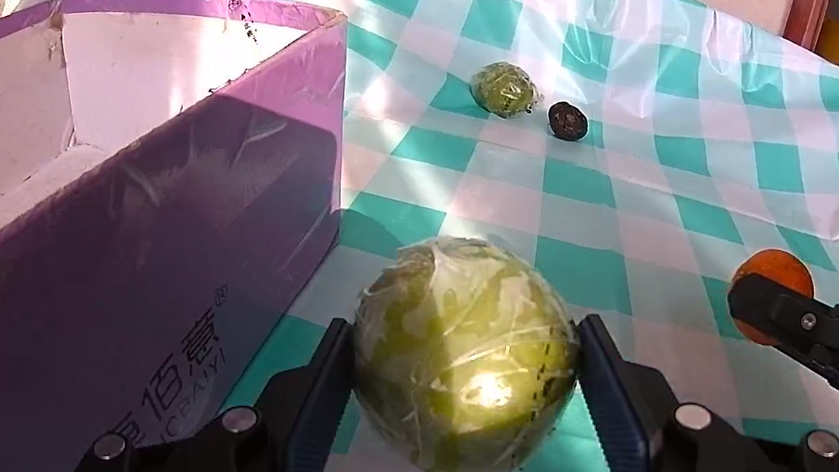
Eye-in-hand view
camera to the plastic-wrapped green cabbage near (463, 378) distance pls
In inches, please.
The camera is 3.6 in from the plastic-wrapped green cabbage near (463, 378).
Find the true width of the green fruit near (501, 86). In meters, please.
Roughly 0.057 m.
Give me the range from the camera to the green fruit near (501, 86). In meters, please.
The camera is 0.438 m from the green fruit near (501, 86).
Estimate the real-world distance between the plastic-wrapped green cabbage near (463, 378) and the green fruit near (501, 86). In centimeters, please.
I'd say 38.0 cm.
